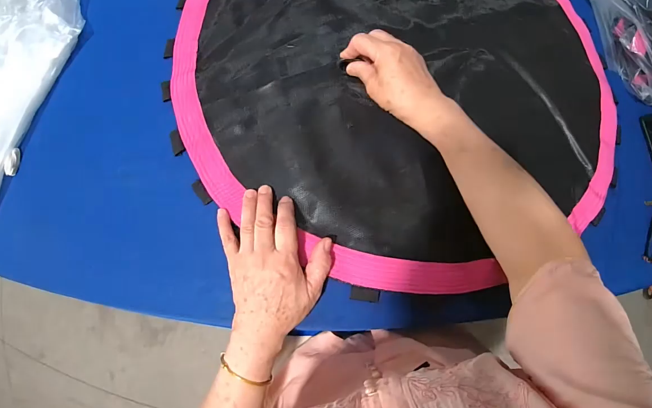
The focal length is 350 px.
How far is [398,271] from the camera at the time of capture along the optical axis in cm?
38.8

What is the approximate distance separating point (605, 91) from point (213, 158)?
640 millimetres

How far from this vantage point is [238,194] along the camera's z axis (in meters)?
0.411

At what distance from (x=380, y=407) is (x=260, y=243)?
208mm

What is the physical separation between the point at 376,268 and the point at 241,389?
0.690ft

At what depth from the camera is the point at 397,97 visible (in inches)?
14.55

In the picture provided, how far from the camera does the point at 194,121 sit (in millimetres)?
424

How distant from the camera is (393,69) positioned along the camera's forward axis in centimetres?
36.3

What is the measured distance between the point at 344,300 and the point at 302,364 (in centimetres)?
12.4

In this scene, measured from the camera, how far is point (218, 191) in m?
0.407

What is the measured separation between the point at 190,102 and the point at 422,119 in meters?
0.300

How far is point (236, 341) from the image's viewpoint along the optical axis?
1.169 ft

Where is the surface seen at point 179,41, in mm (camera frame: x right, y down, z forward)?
(-219, -232, 438)

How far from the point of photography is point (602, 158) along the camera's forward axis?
41.7 cm

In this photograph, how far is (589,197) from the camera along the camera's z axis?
1.346 feet

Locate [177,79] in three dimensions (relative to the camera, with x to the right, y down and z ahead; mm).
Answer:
(-210, -169, 432)

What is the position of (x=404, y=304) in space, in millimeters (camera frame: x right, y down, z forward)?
(95, 124, 407)
